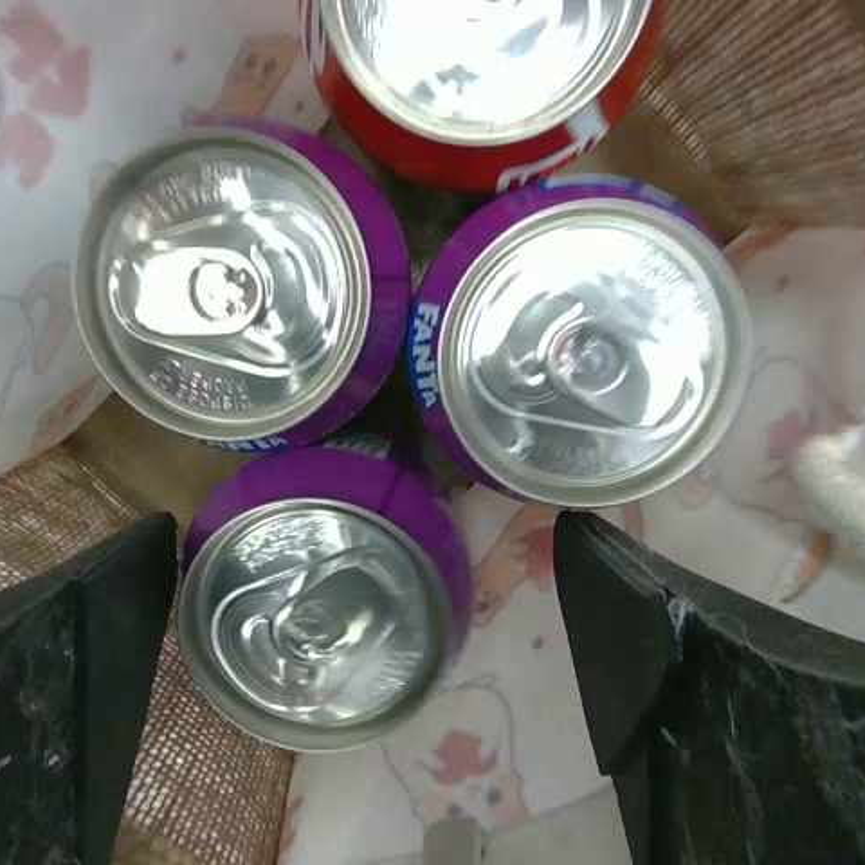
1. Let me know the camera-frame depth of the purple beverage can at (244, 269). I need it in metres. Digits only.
0.123
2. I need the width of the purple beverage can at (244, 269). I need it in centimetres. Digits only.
5.9
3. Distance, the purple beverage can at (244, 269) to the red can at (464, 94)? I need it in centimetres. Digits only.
4.7
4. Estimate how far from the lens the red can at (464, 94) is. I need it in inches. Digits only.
4.5
